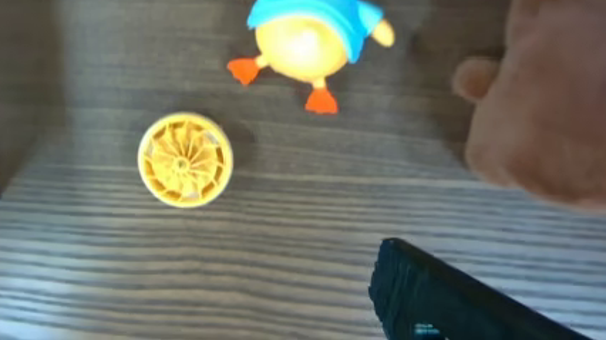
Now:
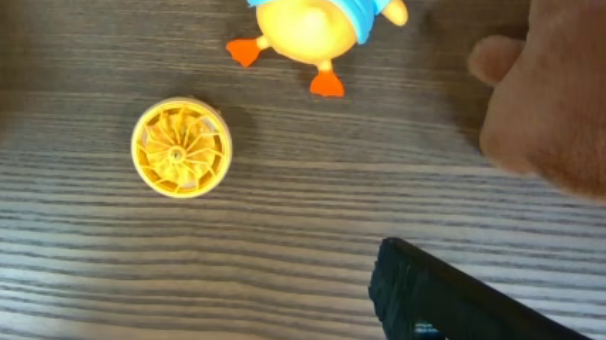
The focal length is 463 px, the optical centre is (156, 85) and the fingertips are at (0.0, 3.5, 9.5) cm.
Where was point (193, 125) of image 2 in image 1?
[196, 138]
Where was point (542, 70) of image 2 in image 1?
[518, 86]
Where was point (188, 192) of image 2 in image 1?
[191, 202]
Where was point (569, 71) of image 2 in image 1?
[542, 87]
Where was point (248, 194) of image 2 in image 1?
[247, 205]
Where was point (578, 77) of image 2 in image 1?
[550, 93]
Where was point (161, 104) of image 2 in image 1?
[167, 118]
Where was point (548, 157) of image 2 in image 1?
[525, 166]
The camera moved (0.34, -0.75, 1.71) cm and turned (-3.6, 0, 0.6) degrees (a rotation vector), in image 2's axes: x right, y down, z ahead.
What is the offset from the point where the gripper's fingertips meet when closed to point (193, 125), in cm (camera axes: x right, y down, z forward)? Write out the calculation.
In image 1: (196, 138)
Lens distortion: small
With the camera's turn undone = (196, 138) rotated by (3.6, 0, -0.6) degrees = (196, 108)
Disparity in y = 108 − 125 = -17 px
Pixels from centre = 108 − 85 = 23 px
Depth = (focal length × move down − pixels from centre × move ahead) / disparity = (463 × (-0.75) − 23 × 1.71) / (-17) = (-347.25 − 39.33) / (-17) = -386.58 / (-17) = 22.7 cm
Right of the camera = (x − centre x) × depth / focal length = (193 − 156) × 22.7 / 463 = 1.8 cm
Down from the camera = (y − centre y) × depth / focal length = (125 − 85) × 22.7 / 463 = 2.0 cm
From the fingertips = (right, down, depth) − fingertips = (1.8, 2.0, 22.7) − (0.0, 3.5, 9.5) = (1.8, -1.5, 13.2) cm
Is that point where the fingertips would close? no
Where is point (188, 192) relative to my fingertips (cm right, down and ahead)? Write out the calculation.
In image 1: (191, 202)
Lens distortion: small
With the camera's turn undone = (191, 202) rotated by (3.6, 0, -0.6) degrees = (192, 171)
Disparity in y = 171 − 192 = -21 px
Pixels from centre = 171 − 85 = 86 px
Depth = (focal length × move down − pixels from centre × move ahead) / disparity = (463 × (-0.75) − 86 × 1.71) / (-21) = (-347.25 − 147.06) / (-21) = -494.31 / (-21) = 23.5 cm
Right of the camera = (x − centre x) × depth / focal length = (188 − 156) × 23.5 / 463 = 1.6 cm
Down from the camera = (y − centre y) × depth / focal length = (192 − 85) × 23.5 / 463 = 5.4 cm
From the fingertips = (right, down, depth) − fingertips = (1.6, 5.4, 23.5) − (0.0, 3.5, 9.5) = (1.6, 1.9, 14.0) cm
Is that point where the fingertips would close? no
